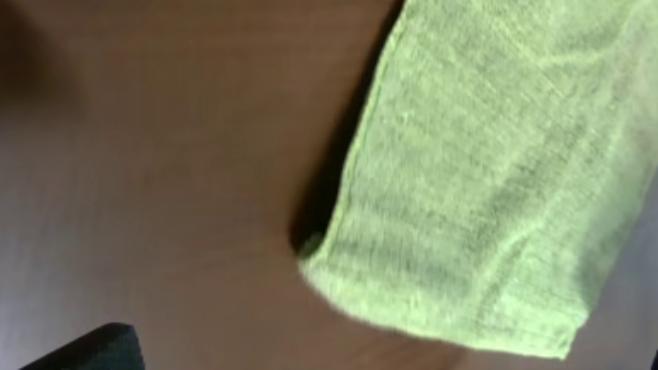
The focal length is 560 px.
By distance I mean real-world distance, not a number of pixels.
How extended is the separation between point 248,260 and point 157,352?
3.6 cm

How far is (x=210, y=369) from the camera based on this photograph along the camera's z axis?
7.32 inches

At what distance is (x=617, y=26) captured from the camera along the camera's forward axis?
27.4cm

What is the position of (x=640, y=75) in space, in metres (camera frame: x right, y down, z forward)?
(0.191, -0.067, 0.317)

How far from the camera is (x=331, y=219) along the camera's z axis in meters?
0.186

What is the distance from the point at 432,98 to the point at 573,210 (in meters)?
0.172

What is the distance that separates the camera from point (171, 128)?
0.149 m

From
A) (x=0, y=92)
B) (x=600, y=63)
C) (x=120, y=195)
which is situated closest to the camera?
(x=0, y=92)

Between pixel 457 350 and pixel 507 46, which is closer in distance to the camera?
pixel 507 46

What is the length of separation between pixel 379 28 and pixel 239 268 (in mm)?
90

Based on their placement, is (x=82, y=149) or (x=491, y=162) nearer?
(x=82, y=149)

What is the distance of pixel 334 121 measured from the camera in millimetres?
183

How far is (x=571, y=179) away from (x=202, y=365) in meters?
0.223

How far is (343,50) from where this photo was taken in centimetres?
17.5

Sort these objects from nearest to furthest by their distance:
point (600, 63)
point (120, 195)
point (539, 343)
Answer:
point (120, 195)
point (600, 63)
point (539, 343)

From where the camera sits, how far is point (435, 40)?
7.55 inches

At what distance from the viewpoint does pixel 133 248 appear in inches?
6.07

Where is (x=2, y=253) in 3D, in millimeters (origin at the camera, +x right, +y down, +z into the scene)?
(-73, 15, 135)

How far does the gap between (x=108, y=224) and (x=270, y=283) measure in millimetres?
60

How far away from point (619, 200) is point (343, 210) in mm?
266

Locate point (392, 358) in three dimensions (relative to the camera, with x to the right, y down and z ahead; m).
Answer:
(0.030, 0.079, 0.253)

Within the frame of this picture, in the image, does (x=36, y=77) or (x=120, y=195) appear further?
(x=120, y=195)

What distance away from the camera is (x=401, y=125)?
0.640 feet
